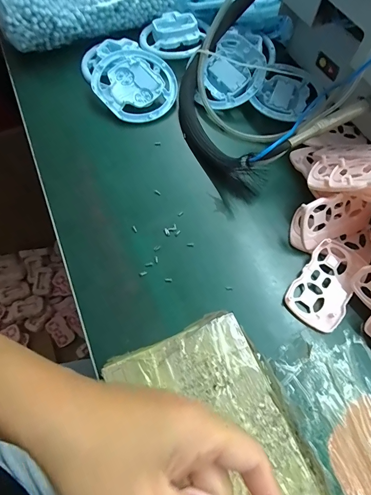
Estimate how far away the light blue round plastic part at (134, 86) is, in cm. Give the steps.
Edges: (90, 86), (177, 86)
Actual size ≈ 11.4 cm
Size in the image = 177 - 90 = 87 px
Focal length ≈ 320 px
Depth = focal length * actual size / size in the image = 320 * 11.4 / 87 = 41.9 cm
